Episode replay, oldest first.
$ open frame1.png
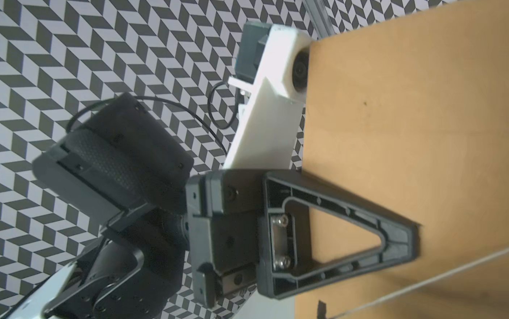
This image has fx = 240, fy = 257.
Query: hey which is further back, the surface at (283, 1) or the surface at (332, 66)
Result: the surface at (283, 1)
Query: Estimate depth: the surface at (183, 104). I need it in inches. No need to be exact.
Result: 23 inches
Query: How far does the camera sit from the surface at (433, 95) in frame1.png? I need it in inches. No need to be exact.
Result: 3 inches
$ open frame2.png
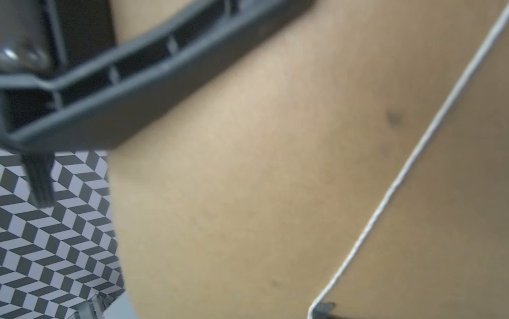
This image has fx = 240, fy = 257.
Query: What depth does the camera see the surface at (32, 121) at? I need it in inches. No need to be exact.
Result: 3 inches
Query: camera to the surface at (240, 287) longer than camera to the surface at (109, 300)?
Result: no
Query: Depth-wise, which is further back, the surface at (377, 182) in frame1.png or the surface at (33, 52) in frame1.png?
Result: the surface at (33, 52) in frame1.png
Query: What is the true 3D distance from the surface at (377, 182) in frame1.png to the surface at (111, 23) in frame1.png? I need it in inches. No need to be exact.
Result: 22 inches
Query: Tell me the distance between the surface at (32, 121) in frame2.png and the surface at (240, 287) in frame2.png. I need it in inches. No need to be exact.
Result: 3 inches
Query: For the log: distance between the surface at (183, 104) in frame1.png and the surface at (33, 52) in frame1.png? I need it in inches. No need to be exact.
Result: 9 inches
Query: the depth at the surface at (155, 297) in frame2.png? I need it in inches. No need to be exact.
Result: 4 inches
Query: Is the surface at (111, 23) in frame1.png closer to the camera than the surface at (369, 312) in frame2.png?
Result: no
